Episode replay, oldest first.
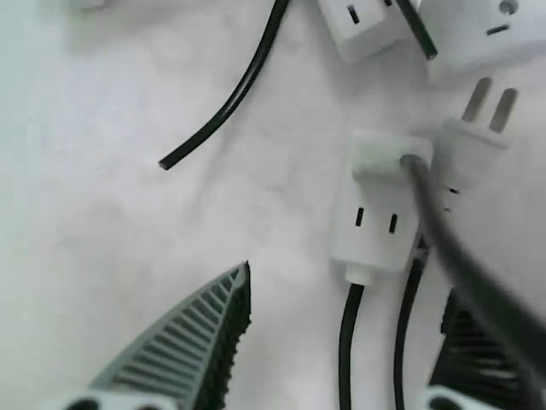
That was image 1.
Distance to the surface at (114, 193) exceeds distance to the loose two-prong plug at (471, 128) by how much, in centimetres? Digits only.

3.9

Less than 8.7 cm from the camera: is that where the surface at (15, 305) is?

No

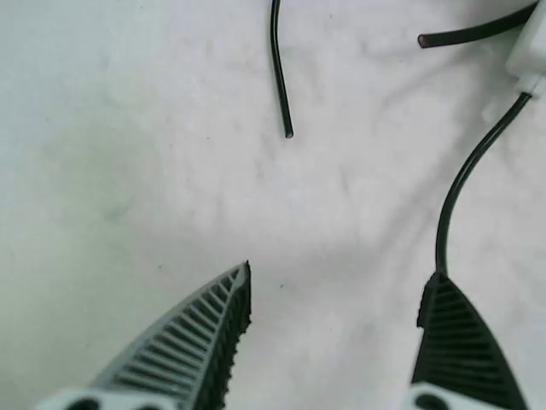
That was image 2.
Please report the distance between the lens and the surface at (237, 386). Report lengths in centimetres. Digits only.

16.0

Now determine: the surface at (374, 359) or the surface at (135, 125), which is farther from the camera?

surface at (135, 125)

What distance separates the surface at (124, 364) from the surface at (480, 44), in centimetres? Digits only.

16.3

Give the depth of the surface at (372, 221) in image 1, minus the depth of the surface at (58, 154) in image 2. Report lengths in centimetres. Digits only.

-3.7

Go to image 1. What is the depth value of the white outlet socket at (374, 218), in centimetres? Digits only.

15.5

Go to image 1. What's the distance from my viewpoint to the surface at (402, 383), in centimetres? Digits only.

15.5

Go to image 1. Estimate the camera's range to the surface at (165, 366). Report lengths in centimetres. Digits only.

8.4

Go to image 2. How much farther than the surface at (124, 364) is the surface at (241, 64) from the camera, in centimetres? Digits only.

9.1

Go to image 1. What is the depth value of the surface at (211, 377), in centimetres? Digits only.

8.6

